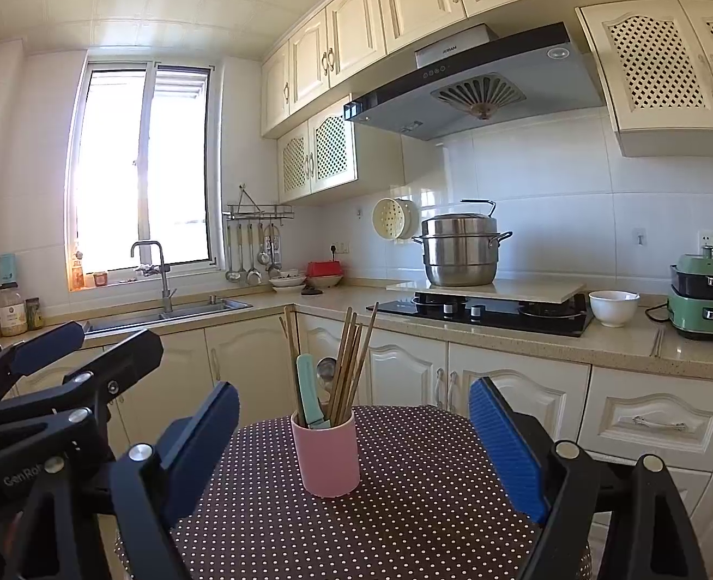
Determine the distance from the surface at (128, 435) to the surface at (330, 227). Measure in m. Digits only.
1.72
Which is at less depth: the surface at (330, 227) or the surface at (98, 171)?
surface at (98, 171)
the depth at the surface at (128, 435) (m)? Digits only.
1.02
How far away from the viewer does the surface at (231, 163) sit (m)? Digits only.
1.86
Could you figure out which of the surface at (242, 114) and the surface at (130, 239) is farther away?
surface at (242, 114)
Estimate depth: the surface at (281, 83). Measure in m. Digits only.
1.68
